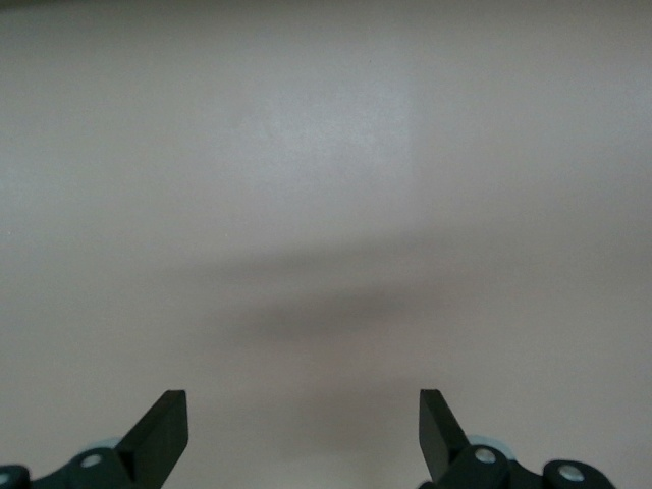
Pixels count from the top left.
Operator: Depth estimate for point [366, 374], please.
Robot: Estimated at 0.574 metres.
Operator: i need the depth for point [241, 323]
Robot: The camera is 0.556 metres from point [241, 323].
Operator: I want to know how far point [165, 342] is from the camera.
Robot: 0.557 metres from the camera.
